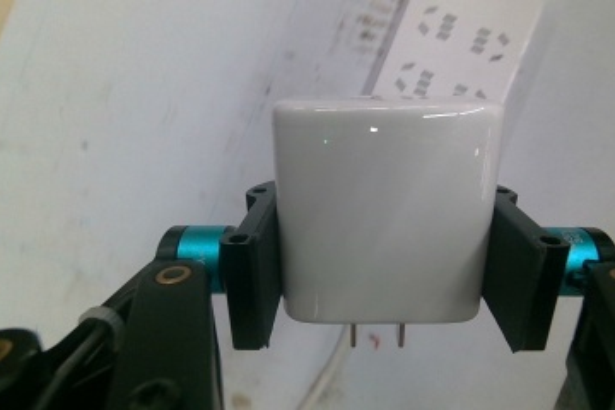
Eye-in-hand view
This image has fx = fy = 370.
Operator: Does the width of the white plug adapter exceed 9.1 cm? (yes/no)
Robot: no
